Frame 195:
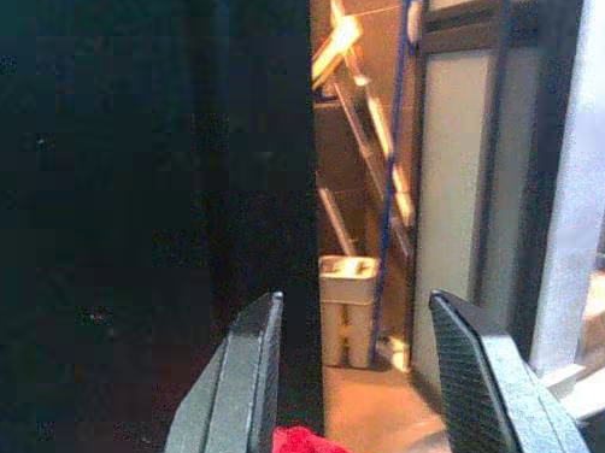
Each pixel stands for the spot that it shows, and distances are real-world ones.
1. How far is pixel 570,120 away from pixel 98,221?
0.981 m.
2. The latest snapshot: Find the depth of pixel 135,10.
0.404 m.
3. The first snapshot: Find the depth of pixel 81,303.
0.428 m.
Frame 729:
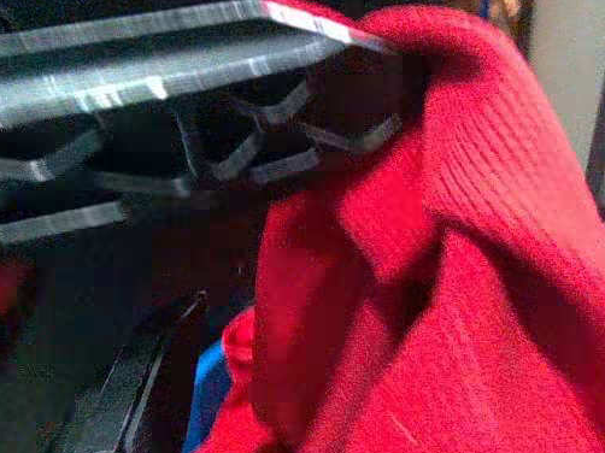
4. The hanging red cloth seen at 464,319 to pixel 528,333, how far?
0.011 m.
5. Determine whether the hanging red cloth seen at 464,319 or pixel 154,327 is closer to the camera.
The hanging red cloth seen at 464,319.
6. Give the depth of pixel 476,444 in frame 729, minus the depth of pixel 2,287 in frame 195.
-0.331 m.
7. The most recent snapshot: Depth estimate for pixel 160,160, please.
0.064 m.
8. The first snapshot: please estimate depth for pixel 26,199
0.391 m.
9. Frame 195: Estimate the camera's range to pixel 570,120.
1.023 m.
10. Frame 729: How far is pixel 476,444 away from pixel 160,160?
0.056 m.
